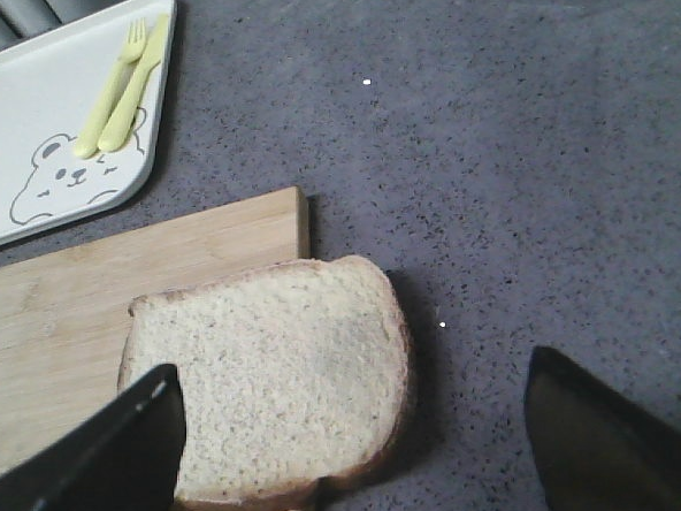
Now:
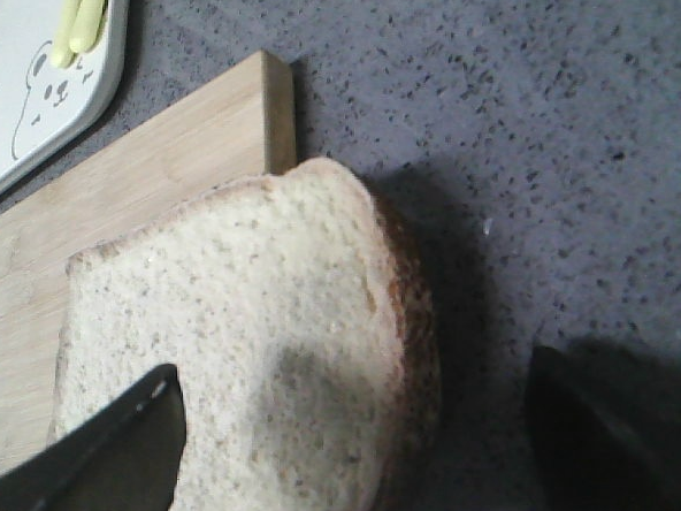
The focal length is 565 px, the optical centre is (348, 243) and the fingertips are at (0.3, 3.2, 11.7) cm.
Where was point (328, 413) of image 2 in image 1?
[359, 393]
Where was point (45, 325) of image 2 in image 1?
[72, 353]
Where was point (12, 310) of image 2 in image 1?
[27, 341]
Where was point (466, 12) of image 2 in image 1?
[428, 193]
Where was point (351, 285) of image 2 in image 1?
[375, 326]
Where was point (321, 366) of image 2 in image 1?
[355, 368]
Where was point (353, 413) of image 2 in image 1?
[376, 393]
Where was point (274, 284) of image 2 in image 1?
[321, 323]
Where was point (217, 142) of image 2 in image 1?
[257, 237]
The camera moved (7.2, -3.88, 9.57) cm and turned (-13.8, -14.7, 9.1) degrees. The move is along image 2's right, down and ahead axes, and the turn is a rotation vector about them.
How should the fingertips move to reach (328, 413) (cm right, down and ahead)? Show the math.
Same point in image 1: (359, 393)
Lens distortion: small
With the camera's turn undone = (359, 393) rotated by (13.8, 14.7, -9.1) degrees = (519, 241)
Shift in x = 519 - 328 = 191 px
Pixels from centre = 519 - 348 = 171 px
Depth = (focal length × move right - pixels from centre × move ahead) / shift = (565 × 7.2 - 171 × 9.57) / 191 = (4068 - 1636.47) / 191 = 2431.53 / 191 = 12.7 cm
Right of the camera = (x - centre x) × depth / focal length = (328 - 348) × 12.7 / 565 = -0.4 cm
Down from the camera = (y - centre y) × depth / focal length = (413 - 243) × 12.7 / 565 = 3.8 cm
From the fingertips = (right, down, depth) - fingertips = (-0.4, 3.8, 12.7) - (0.3, 3.2, 11.7) = (-0.7, 0.6, 1.0) cm
Between the fingers? maybe
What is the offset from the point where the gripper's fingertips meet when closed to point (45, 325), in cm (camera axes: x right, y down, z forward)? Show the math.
Same point in image 1: (72, 353)
Lens distortion: small
With the camera's turn undone = (72, 353) rotated by (13.8, 14.7, -9.1) degrees = (247, 239)
Shift in x = 247 - 45 = 202 px
Pixels from centre = 247 - 348 = -101 px
Depth = (focal length × move right - pixels from centre × move ahead) / shift = (565 × 7.2 - (-101) × 9.57) / 202 = (4068 - (-966.57)) / 202 = 5034.57 / 202 = 24.9 cm
Right of the camera = (x - centre x) × depth / focal length = (45 - 348) × 24.9 / 565 = -13.4 cm
Down from the camera = (y - centre y) × depth / focal length = (325 - 243) × 24.9 / 565 = 3.6 cm
From the fingertips = (right, down, depth) - fingertips = (-13.4, 3.6, 24.9) - (0.3, 3.2, 11.7) = (-13.7, 0.4, 13.2) cm
Between the fingers? no
